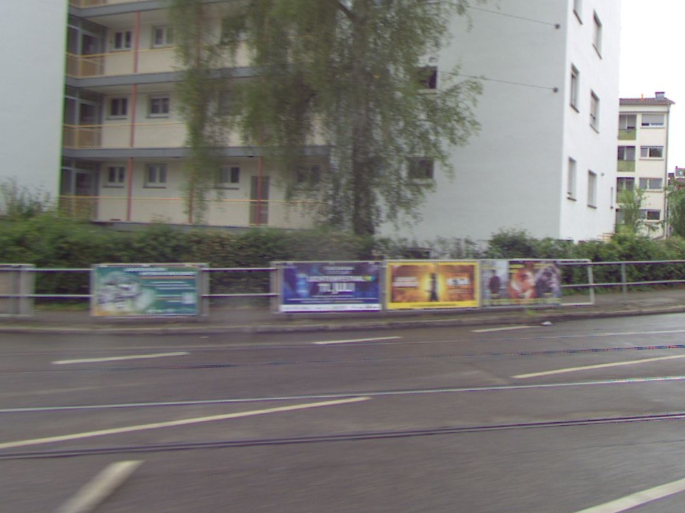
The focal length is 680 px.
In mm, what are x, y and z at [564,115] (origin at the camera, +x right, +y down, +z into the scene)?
(6698, -4089, 19625)

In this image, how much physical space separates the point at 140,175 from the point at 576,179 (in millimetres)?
17647

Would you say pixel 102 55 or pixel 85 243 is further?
pixel 102 55

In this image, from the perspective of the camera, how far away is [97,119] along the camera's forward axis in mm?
30092

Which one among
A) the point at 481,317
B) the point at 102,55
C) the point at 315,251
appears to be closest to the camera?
the point at 481,317

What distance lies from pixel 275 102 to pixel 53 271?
5722 mm

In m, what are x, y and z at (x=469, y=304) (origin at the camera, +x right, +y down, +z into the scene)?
(2.48, 0.90, 13.11)

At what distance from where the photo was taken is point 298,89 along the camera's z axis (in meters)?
15.3

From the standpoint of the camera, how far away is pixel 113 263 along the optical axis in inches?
502

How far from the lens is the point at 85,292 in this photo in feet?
49.9

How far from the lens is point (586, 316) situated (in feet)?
39.4

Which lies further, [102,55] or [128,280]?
[102,55]

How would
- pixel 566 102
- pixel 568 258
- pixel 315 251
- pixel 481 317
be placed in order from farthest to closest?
pixel 566 102 > pixel 568 258 > pixel 315 251 > pixel 481 317

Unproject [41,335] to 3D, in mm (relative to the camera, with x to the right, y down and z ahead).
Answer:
(-4391, 1111, 10797)

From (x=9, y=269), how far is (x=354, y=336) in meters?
6.39

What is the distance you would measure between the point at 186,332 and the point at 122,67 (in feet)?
59.5

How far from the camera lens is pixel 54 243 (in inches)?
593

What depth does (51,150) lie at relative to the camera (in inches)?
1110

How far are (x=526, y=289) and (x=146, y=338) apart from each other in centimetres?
717

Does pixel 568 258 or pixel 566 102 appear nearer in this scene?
pixel 568 258

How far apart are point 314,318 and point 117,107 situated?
21146mm

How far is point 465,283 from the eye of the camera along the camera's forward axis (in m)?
13.0

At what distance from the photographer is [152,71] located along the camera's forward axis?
26817 mm
